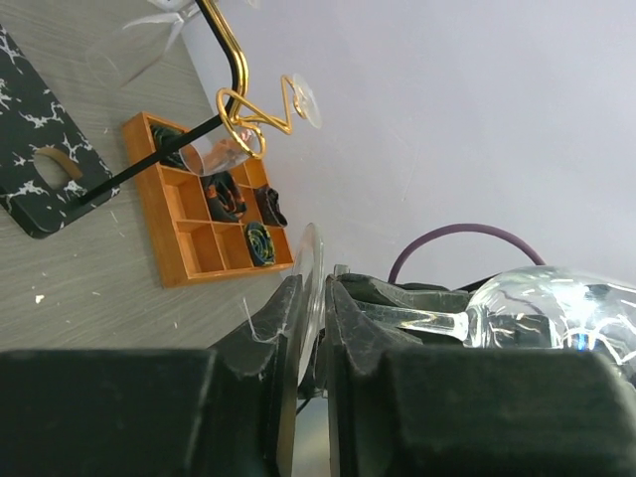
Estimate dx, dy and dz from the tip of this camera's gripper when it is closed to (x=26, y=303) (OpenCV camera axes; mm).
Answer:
(-288, 46, 234)

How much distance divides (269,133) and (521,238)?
22.61 inches

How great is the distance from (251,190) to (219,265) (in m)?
0.223

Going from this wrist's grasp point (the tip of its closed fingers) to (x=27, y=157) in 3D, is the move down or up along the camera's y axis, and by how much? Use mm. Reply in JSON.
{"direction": "up", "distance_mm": 107}

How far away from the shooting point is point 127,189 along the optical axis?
1.826 feet

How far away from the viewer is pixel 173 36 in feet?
1.493

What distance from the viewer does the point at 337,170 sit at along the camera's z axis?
85.0cm

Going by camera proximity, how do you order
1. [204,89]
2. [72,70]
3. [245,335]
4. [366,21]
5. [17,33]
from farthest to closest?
[204,89] > [366,21] > [72,70] > [17,33] > [245,335]

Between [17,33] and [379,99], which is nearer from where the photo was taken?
[17,33]

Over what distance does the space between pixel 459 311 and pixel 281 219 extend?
65.4cm

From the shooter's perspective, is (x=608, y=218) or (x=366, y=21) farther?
(x=366, y=21)

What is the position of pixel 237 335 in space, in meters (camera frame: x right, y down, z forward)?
(-0.018, 0.022, 0.088)

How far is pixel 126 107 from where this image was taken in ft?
2.018

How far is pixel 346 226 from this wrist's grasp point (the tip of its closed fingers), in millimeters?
721

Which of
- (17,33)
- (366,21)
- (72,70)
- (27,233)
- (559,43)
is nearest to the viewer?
(27,233)

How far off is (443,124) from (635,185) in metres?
0.353

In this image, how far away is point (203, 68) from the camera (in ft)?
2.904

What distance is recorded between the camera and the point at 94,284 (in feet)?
1.501

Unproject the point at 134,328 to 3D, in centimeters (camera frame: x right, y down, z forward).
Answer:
(-23.0, 11.1, 48.5)

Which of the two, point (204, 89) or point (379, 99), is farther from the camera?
point (204, 89)

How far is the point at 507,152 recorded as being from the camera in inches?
29.26

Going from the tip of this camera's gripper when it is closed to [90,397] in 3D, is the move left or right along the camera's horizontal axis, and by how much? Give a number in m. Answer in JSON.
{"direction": "left", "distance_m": 0.016}

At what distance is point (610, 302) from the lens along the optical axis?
0.559ft

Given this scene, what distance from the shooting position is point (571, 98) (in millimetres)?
693

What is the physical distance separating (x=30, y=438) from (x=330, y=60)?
0.877 meters

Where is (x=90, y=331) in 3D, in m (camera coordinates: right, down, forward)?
(-0.255, 0.102, 0.432)

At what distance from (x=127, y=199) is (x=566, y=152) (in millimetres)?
755
